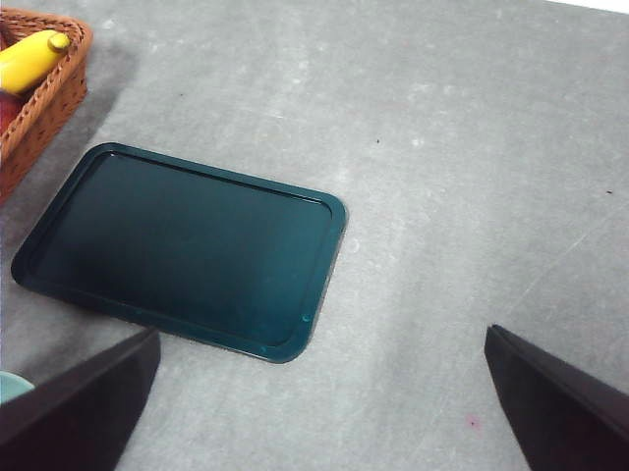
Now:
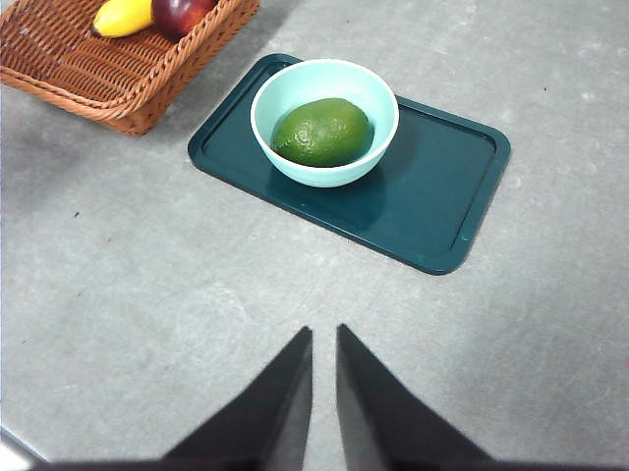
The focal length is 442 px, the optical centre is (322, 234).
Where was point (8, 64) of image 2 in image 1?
out of view
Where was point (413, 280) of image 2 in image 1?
[260, 373]
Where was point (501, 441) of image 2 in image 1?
out of view
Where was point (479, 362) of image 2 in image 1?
[328, 451]
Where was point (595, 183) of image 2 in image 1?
[428, 234]
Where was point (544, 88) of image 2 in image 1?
[377, 140]
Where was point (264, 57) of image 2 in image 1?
[91, 149]
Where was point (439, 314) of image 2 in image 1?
[287, 406]
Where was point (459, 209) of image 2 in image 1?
[300, 286]
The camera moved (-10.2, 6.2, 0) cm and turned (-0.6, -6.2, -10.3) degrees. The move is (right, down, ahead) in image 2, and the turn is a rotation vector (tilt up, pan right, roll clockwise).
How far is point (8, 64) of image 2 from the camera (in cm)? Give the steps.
Match in image 1: out of view, so can't triangulate
Depth by eye: about 43.2 cm
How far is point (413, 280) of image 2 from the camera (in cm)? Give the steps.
Match in image 1: (260, 373)
Lens distortion: small
Corrected for the turn = (260, 373) rotated by (0.6, 6.2, 10.3) degrees = (285, 357)
Parallax in x = 285 - 413 = -128 px
Pixels from centre = 285 - 322 = -37 px
Depth = (focal length * move right - pixels from centre * move ahead) / parallax = (442 * (-10.2) - (-37) * 0) / (-128) = (-4508.4 - 0) / (-128) = -4508.4 / (-128) = 35.2 cm
